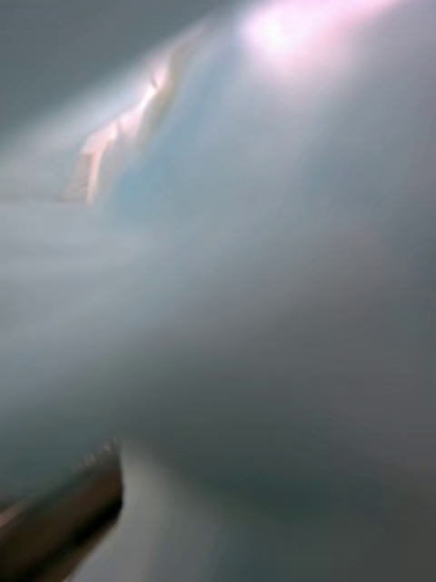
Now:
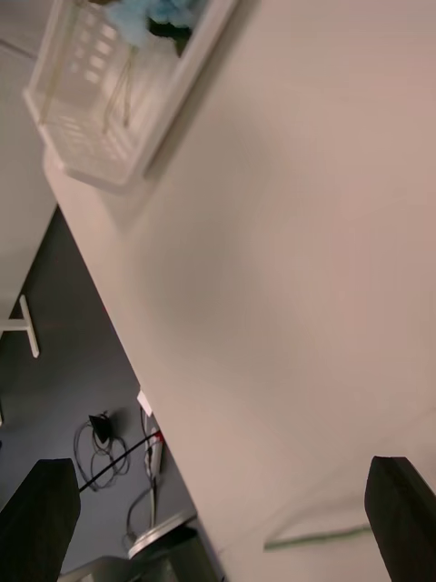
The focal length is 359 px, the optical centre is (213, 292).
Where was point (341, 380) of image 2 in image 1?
out of view
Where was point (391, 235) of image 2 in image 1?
out of view
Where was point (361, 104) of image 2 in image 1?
out of view
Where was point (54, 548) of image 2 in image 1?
on the gripper
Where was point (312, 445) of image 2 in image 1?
out of view
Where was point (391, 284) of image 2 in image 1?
out of view
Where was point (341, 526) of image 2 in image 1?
out of view
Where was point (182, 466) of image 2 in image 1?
out of view
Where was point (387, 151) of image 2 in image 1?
out of view
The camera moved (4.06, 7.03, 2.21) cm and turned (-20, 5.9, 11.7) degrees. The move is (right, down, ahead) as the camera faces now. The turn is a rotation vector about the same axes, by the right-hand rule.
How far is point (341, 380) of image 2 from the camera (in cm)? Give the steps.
Match in image 1: out of view, so can't triangulate
Depth by eye ≈ 32.1 cm
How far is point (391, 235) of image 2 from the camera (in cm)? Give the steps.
Match in image 1: out of view, so can't triangulate
Depth by eye ≈ 30.0 cm
